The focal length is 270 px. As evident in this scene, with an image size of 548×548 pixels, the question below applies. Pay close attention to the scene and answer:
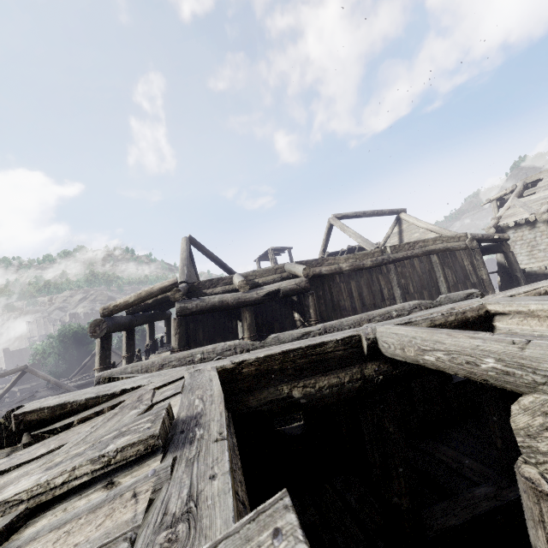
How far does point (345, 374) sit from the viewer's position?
3646mm

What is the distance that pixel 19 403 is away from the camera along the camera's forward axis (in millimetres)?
19766

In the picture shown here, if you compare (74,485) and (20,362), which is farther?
(20,362)

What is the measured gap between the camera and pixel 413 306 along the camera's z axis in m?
6.47

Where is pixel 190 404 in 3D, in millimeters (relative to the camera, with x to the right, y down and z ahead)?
(-689, 1078, 2262)

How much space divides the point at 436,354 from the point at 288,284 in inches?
267

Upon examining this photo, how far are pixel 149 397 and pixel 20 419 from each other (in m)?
1.52

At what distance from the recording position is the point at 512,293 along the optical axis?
4523mm

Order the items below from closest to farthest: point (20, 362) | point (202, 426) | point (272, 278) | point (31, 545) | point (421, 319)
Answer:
1. point (31, 545)
2. point (202, 426)
3. point (421, 319)
4. point (272, 278)
5. point (20, 362)

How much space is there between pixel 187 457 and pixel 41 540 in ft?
2.09

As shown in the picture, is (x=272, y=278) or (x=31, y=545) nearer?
(x=31, y=545)

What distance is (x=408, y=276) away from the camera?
12.8 m

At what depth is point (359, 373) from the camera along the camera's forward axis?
368 centimetres

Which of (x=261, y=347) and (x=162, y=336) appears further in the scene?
(x=162, y=336)

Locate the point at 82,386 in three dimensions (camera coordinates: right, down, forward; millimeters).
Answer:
(-18399, 10826, 26344)

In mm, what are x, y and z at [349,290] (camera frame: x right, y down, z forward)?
(3392, 747, 12266)

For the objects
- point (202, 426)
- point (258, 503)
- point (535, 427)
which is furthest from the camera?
point (258, 503)

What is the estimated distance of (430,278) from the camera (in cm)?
1299

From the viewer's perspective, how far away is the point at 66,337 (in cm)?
4000

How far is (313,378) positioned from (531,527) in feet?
7.03

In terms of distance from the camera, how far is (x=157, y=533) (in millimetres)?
1007

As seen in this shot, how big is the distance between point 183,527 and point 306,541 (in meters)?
0.74

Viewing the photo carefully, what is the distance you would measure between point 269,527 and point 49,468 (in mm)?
1768
